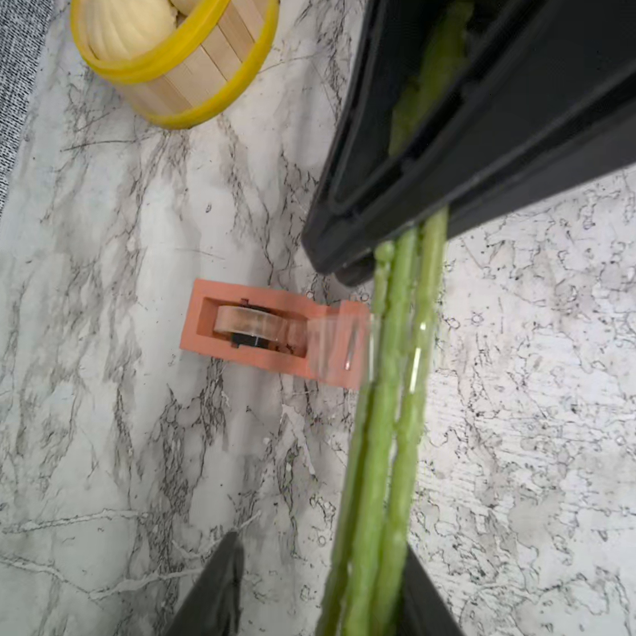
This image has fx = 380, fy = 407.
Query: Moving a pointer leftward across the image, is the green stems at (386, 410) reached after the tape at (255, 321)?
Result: no
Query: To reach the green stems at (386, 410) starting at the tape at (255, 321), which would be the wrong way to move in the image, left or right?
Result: left
